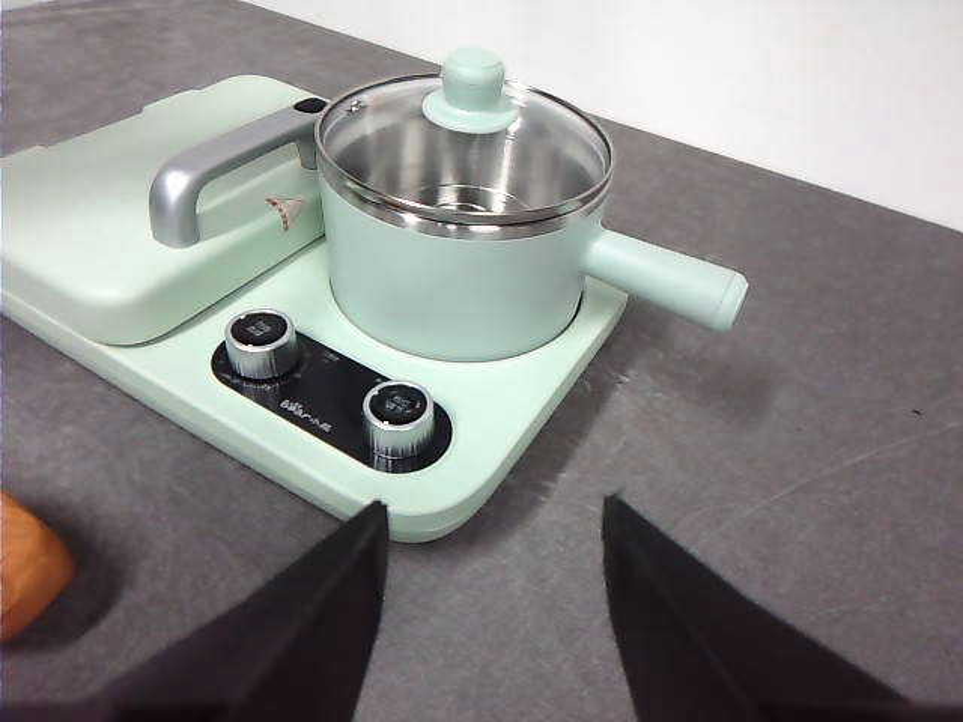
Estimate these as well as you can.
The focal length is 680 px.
Q1. Estimate the actual length of the lid at x=479, y=127. Measure in inches. Digits only.
A1. 6

Q2. i need the depth for the lid at x=479, y=127
Measure in inches. Digits only.
A2. 13

